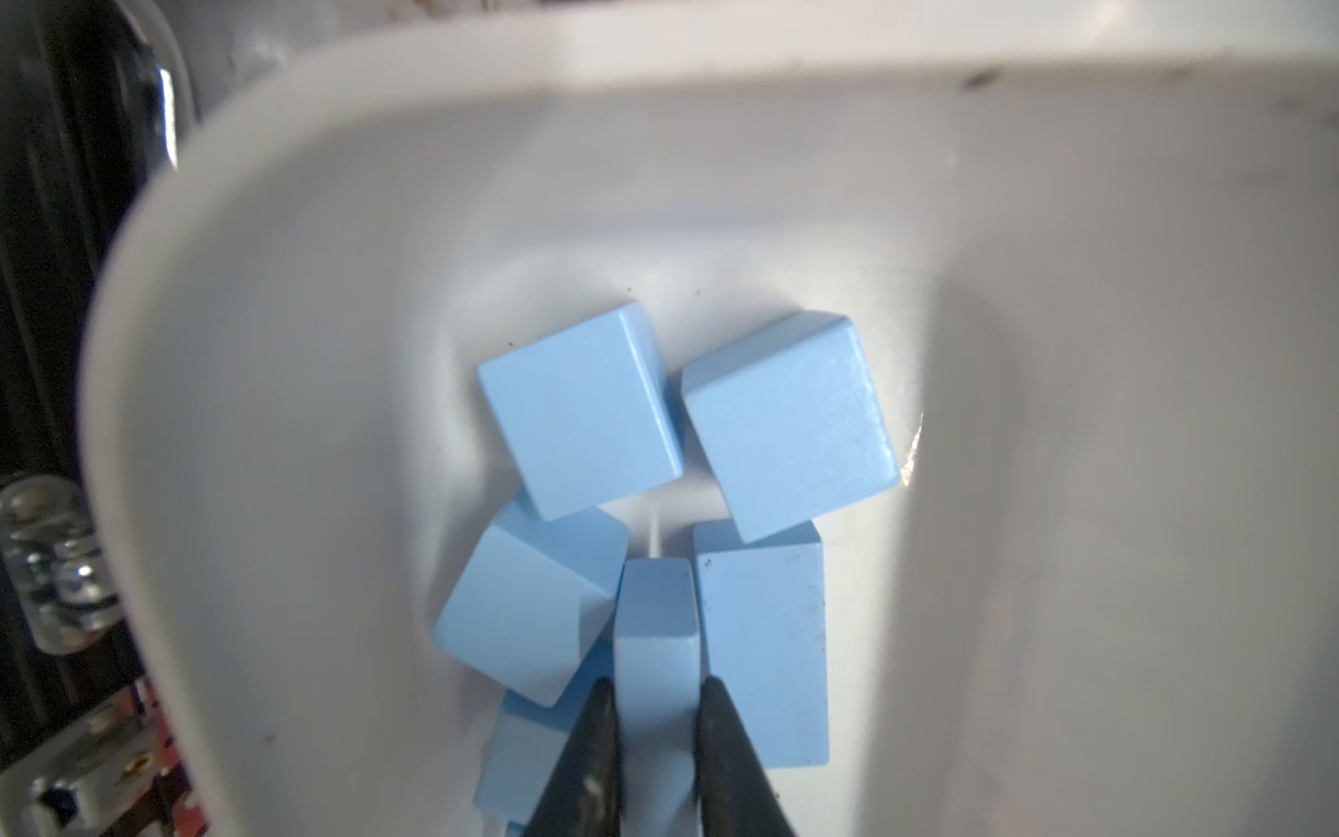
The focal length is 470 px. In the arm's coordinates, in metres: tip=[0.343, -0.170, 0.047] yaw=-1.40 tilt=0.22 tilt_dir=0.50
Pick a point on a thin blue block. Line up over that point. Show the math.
Thin blue block: at (655, 609)
Where the gripper would land: (662, 697)
Gap right in the image ≈ 0.000 m
Gap up in the image ≈ 0.022 m
Image right, in the arm's axes = (cos(yaw), sin(yaw)) = (cos(-1.40), sin(-1.40)) = (0.170, -0.985)
Image up, in the arm's axes = (-sin(yaw), cos(yaw)) = (0.985, 0.170)
Move = gap right × image right + gap up × image up = 0.000 × (0.170, -0.985) + 0.022 × (0.985, 0.170) = (0.022, 0.004) m
Target = tip + move = (0.343, -0.170) + (0.022, 0.004) = (0.365, -0.166) m
Length of the move = √(0.022² + 0.004²) = 0.022 m
Lined up before moving (within 0.02 m)? 0.022 ≥ 0.02, so no
